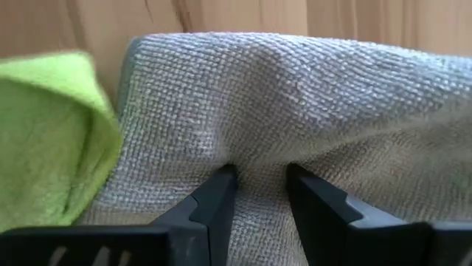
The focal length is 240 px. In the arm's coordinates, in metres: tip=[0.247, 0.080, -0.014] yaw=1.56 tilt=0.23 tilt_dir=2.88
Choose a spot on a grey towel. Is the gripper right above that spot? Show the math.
Grey towel: pixel (257, 174)
Where the gripper would land: (261, 174)
Gap right in the image: about -0.003 m
Gap up in the image: about 0.002 m
Image right, in the arm's axes = (cos(yaw), sin(yaw)) = (cos(1.56), sin(1.56)) = (0.011, 1.000)
Image up, in the arm's axes = (-sin(yaw), cos(yaw)) = (-1.000, 0.011)
Move = gap right * image right + gap up * image up = -0.003 * (0.011, 1.000) + 0.002 * (-1.000, 0.011) = (-0.002, -0.003) m
Target = tip + move = (0.247, 0.080) + (-0.002, -0.003) = (0.245, 0.077) m
Length of the move = sqrt((-0.002)^2 + (-0.003)^2) = 0.004 m
Lined up (within 0.02 m)? 0.004 < 0.02, so yes
